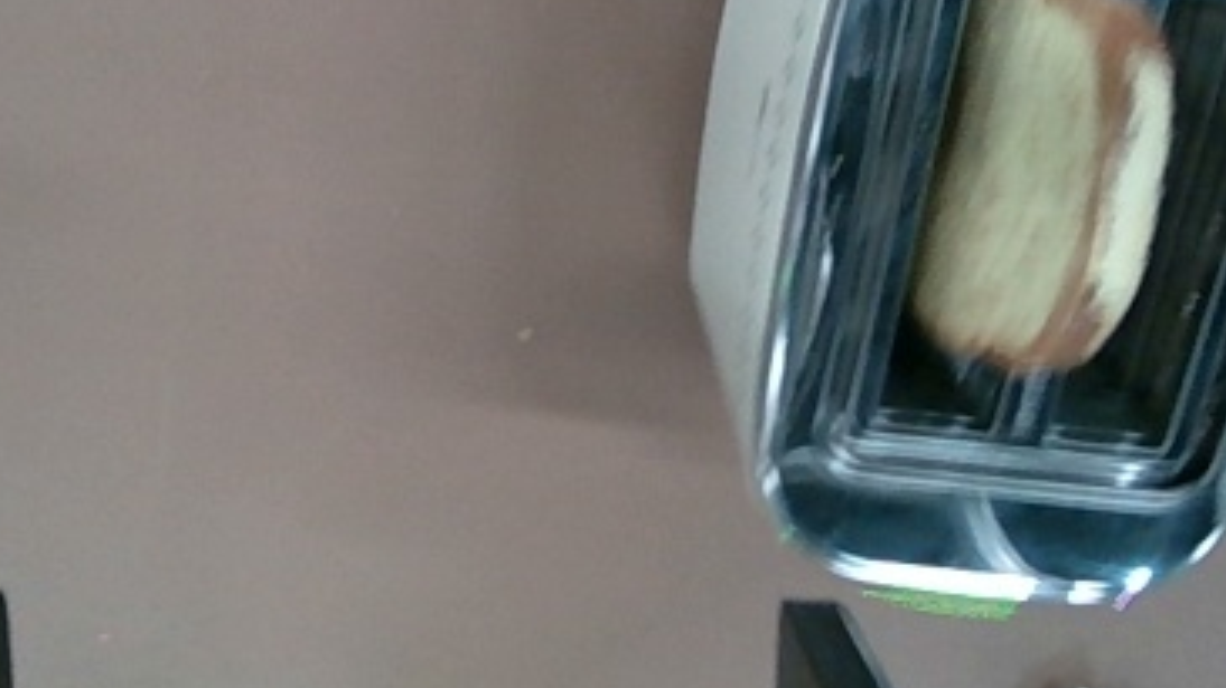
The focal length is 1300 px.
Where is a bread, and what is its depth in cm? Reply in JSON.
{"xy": [1056, 149], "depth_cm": 33.0}
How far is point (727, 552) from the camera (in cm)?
60.0
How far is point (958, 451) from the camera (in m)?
0.39
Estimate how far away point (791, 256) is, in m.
0.37
